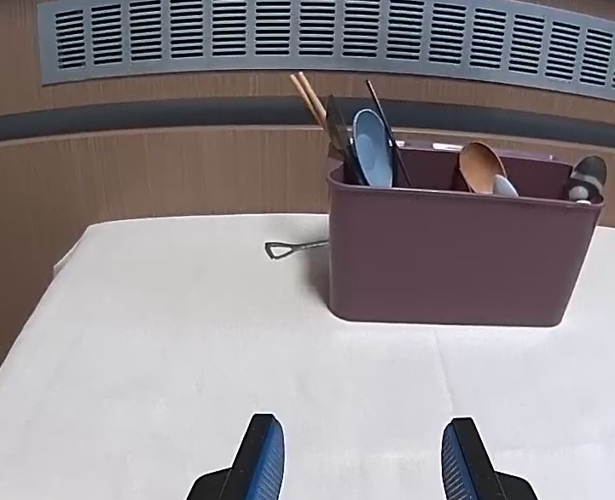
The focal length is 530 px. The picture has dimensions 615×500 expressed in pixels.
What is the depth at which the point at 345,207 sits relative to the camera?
1.063 ft

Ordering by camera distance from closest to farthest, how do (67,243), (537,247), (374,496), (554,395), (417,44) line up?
(374,496) → (554,395) → (537,247) → (417,44) → (67,243)

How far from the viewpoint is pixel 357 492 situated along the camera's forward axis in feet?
0.80

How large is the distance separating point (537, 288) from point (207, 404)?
234mm

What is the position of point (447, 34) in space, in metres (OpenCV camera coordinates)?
(0.118, -0.190, 0.421)

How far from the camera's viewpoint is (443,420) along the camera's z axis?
28.5 cm

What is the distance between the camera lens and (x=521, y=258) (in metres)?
0.33

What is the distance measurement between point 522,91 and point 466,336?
0.801 ft

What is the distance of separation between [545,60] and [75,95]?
17.13 inches

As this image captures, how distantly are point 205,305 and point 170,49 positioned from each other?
8.97 inches

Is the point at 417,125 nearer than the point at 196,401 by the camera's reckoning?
No

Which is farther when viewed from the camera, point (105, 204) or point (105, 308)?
point (105, 204)

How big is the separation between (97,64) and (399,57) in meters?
0.27

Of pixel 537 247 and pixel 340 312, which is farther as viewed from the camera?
pixel 340 312

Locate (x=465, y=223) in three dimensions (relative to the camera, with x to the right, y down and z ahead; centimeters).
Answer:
(9.9, -1.7, 32.0)

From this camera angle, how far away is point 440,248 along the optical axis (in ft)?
1.08

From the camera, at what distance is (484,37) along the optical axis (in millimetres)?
420

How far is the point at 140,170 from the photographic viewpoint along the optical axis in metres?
0.48

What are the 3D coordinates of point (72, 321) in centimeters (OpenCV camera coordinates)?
(-17.9, 5.0, 36.6)

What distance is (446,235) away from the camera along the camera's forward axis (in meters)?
0.33

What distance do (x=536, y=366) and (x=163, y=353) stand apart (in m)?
0.25

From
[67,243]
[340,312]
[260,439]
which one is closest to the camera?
[260,439]

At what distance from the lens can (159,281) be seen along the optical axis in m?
0.41
